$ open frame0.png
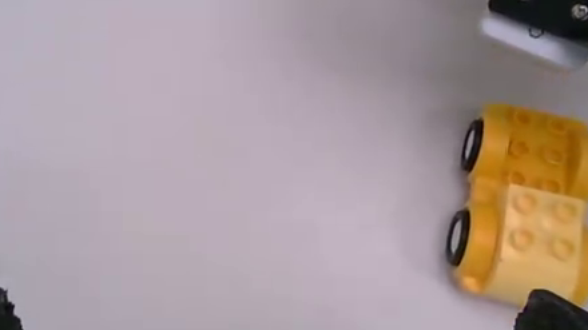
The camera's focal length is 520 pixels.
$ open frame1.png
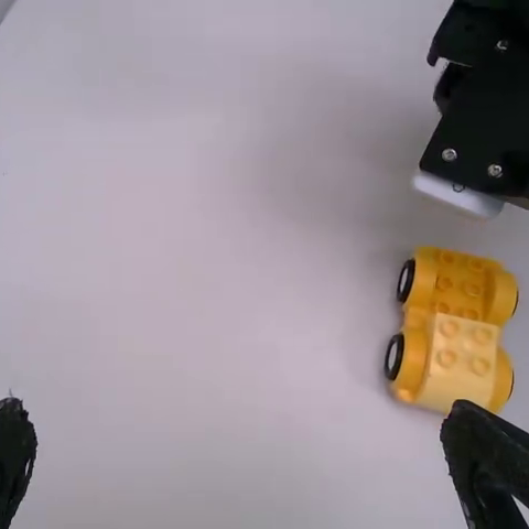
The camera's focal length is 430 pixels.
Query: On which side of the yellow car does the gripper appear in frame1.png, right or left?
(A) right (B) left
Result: (B)
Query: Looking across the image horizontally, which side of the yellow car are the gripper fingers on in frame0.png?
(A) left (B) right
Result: (A)
